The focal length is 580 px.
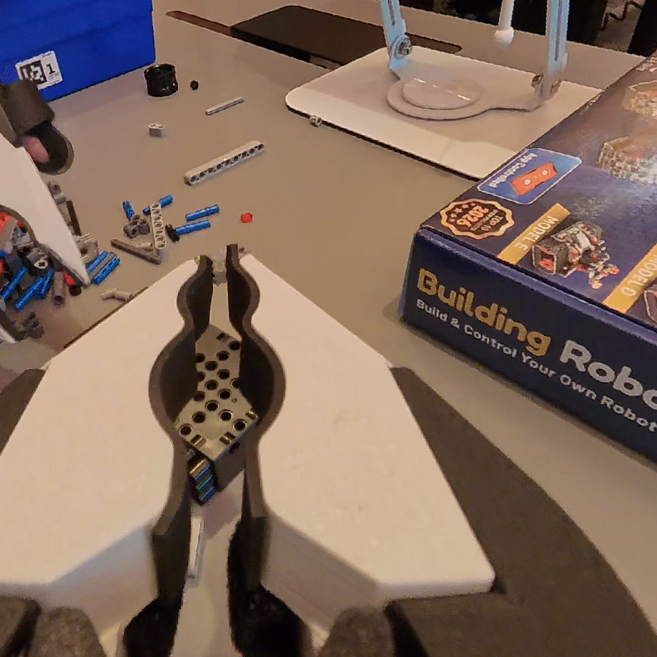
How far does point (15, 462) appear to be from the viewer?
0.233 ft

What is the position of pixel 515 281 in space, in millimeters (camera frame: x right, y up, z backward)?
(73, 20, -253)

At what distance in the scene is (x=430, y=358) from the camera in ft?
0.985

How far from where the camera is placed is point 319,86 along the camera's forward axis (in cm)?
52.4

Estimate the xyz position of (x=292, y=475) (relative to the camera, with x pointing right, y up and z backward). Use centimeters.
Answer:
(-0.5, -1.9, -7.7)

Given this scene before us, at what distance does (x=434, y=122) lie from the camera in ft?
1.533

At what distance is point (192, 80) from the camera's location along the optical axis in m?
0.538

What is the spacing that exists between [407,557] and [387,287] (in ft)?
0.898

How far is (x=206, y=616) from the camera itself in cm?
20.8

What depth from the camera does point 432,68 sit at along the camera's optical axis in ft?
1.759

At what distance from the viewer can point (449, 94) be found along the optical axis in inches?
19.14

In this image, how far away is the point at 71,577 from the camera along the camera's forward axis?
0.060 metres

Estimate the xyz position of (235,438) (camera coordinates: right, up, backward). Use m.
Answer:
(-0.039, -0.045, -0.233)
